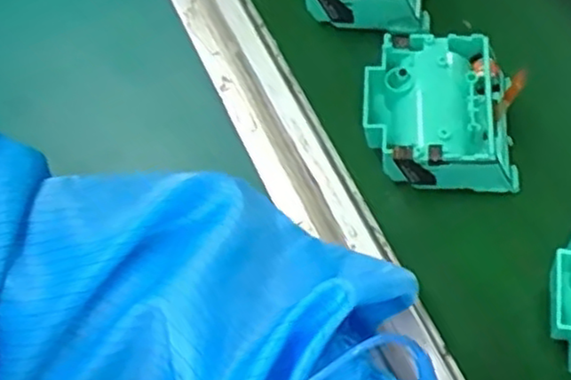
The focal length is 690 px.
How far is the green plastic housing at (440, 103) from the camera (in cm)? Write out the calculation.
Endpoints: (441, 36), (440, 190)
True size ≈ 8.1 cm
Size in the image = √((441 − 440)² + (190 − 36)²) = 154 px
Distance from the camera = focal length × true size ÷ size in the image = 690 × 8.1 ÷ 154 = 36.3 cm
